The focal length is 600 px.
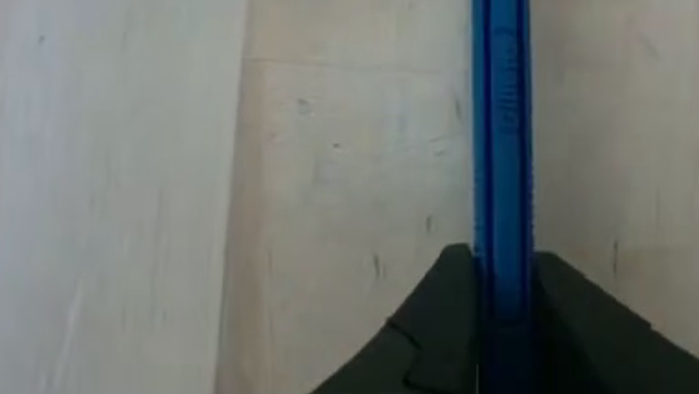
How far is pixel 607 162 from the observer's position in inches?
4.13

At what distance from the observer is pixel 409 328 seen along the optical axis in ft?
0.245

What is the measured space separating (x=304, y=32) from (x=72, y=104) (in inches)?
1.69

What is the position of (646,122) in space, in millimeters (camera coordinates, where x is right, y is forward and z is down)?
(56, 105, -14)

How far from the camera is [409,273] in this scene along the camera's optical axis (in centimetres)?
10.8

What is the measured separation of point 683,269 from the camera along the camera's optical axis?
10.3 cm

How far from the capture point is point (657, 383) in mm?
57

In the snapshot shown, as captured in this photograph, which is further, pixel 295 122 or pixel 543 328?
pixel 295 122

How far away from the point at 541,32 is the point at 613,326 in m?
0.059

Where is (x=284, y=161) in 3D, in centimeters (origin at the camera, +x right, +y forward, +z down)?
(-1.1, 11.0, -0.7)

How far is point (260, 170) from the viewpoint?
111 mm

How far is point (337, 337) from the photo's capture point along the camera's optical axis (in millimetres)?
108

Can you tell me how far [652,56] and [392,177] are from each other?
55mm

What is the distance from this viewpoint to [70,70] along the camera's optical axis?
0.114 meters

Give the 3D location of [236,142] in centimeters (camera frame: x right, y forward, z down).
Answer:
(-2.0, 11.1, -1.0)

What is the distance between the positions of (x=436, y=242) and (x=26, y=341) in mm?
73

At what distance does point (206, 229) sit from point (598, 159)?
7.2cm

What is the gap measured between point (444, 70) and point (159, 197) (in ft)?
0.183

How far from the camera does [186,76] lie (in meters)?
0.112
